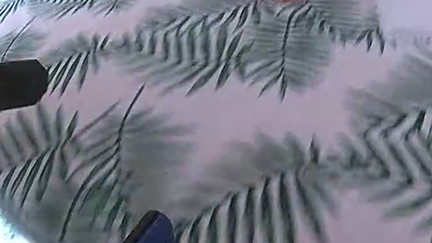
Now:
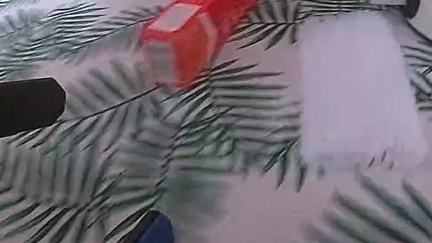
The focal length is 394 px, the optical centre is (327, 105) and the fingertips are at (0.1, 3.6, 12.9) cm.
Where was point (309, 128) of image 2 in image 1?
[384, 18]
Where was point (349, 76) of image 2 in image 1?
out of view
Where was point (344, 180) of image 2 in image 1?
[410, 49]
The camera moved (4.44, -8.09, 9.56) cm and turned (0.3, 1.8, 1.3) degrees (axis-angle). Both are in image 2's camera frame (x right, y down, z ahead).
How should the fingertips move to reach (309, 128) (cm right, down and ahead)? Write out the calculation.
In image 1: (384, 18)
Lens distortion: small
Corrected for the turn = (384, 18) rotated by (-0.3, -1.8, -1.3) degrees = (369, 19)
Parallax in y = 19 - 128 = -109 px
Pixels from centre = 19 - 105 = -86 px
Depth = (focal length · move down - pixels from centre · move ahead) / parallax = (394 · (-8.09) - (-86) · 9.56) / (-109) = (-3187.46 - (-822.16)) / (-109) = -2365.3 / (-109) = 21.7 cm
Right of the camera = (x - centre x) · depth / focal length = (309 - 327) · 21.7 / 394 = -1.0 cm
Down from the camera = (y - centre y) · depth / focal length = (128 - 105) · 21.7 / 394 = 1.3 cm
Offset = (right, down, depth) - fingertips = (-1.0, 1.3, 21.7) - (0.1, 3.6, 12.9) = (-1.1, -2.3, 8.8) cm
Between the fingers? no
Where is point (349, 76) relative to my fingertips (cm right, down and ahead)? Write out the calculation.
In image 1: out of view, so can't triangulate
Estimated depth ≈ 24.4 cm
Right of the camera = (x - centre x) · depth / focal length = (349 - 327) · 24.4 / 394 = 1.4 cm
Down from the camera = (y - centre y) · depth / focal length = (76 - 105) · 24.4 / 394 = -1.8 cm
Offset = (right, down, depth) - fingertips = (1.4, -1.8, 24.4) - (0.1, 3.6, 12.9) = (1.3, -5.4, 11.5) cm
Between the fingers? no
